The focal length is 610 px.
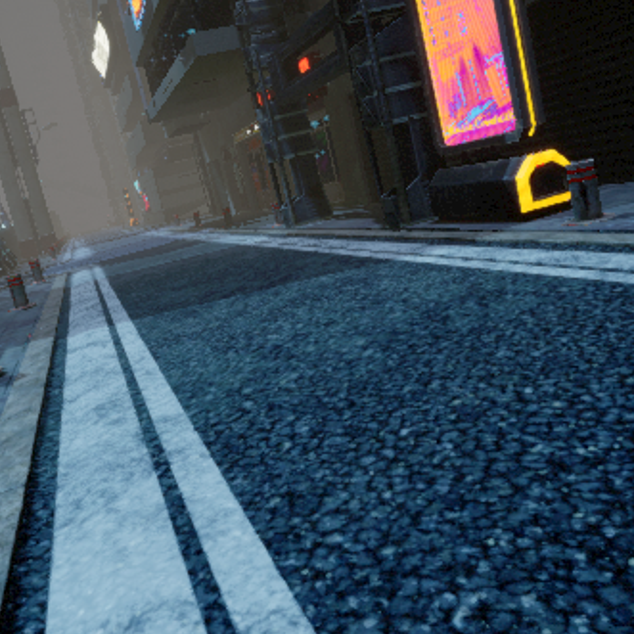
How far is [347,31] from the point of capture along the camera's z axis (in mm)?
8465

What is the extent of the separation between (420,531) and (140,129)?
38.3 meters

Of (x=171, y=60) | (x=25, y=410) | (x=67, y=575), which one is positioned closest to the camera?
(x=67, y=575)

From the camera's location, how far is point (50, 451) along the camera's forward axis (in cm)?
332

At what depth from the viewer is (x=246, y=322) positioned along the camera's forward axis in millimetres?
5236

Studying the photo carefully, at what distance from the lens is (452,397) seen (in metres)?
2.88

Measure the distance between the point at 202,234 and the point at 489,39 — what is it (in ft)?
36.5

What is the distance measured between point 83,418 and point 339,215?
388 inches

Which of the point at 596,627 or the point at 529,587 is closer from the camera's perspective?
the point at 596,627

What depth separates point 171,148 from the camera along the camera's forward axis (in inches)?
1469

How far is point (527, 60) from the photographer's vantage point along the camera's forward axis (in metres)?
6.49

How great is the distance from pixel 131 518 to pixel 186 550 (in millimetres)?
397

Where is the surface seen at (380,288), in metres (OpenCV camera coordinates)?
(0.52, -0.27, 5.40)

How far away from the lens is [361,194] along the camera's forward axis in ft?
46.8

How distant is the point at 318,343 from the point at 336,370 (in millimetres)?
618

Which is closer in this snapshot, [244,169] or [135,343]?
[135,343]

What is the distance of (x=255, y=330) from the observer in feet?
16.1

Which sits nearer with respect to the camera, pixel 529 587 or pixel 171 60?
pixel 529 587

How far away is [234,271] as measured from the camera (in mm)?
8603

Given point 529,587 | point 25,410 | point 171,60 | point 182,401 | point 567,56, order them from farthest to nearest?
point 171,60, point 567,56, point 25,410, point 182,401, point 529,587

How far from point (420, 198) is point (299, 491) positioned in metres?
6.84

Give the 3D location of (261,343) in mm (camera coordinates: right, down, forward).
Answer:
(-422, 179, 4461)

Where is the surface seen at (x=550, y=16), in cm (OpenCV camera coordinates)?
(300, -395, 808)
